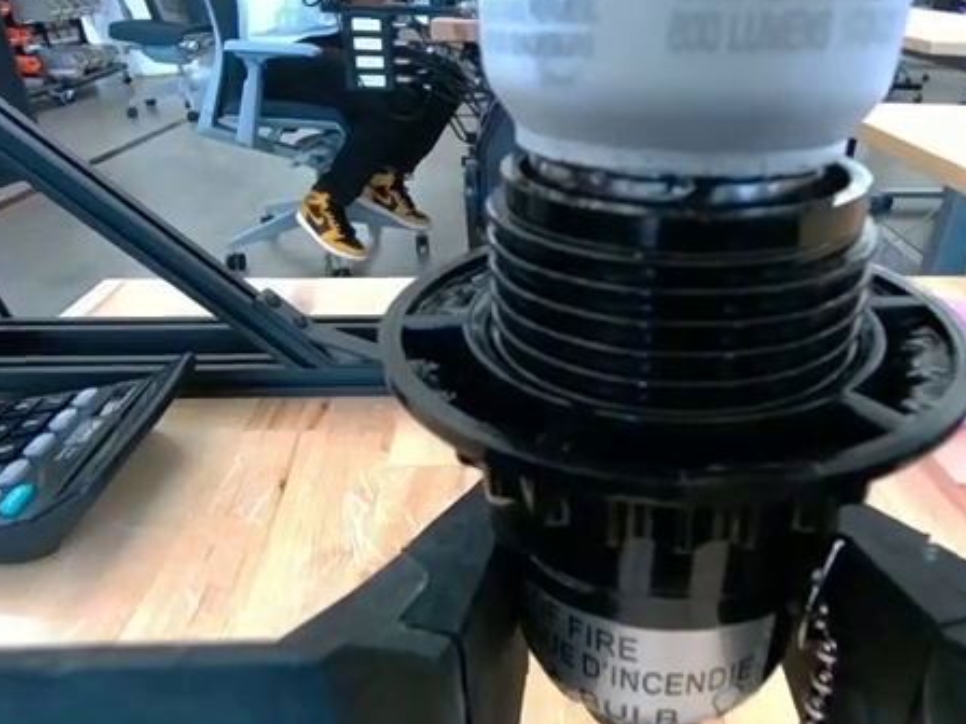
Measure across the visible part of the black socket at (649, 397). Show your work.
Actual size ≈ 5.1 cm
Edge pixels: (524, 560), (827, 168)
Size in pixels = sqrt((827 - 524)^2 + (560 - 168)^2) = 495 px
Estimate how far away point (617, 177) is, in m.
0.062
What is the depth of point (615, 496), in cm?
6.1
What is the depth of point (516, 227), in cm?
6.6
